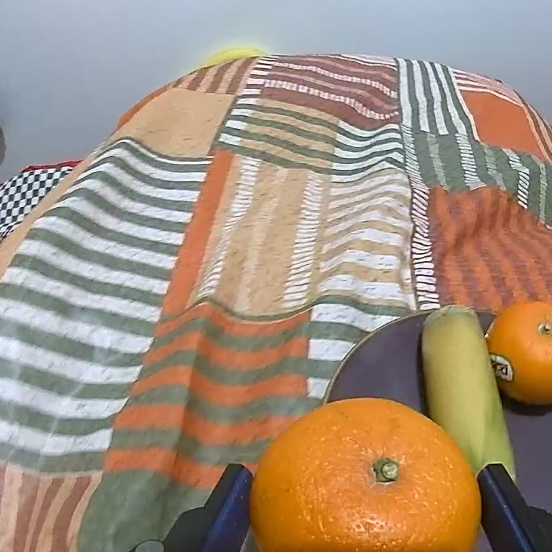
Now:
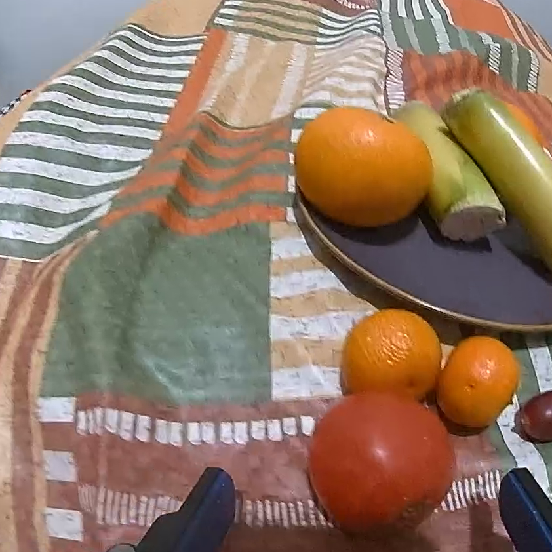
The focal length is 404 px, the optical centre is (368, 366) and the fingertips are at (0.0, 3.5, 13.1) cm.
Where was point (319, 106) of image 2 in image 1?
[340, 302]
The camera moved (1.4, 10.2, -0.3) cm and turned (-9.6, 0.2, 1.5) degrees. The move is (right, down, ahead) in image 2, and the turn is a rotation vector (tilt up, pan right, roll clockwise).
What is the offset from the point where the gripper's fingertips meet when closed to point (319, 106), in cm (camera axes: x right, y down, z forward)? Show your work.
In image 1: (340, 302)
Lens distortion: too large to triangulate
Depth by eye ≈ 24.1 cm
Right of the camera ≈ -3.4 cm
Down from the camera ≈ -18.4 cm
Offset = (right, down, depth) − fingertips = (-3.4, -18.4, 24.1) − (0.0, 3.5, 13.1) = (-3.4, -21.9, 11.0) cm
If I closed now, would that point be between the fingertips? no
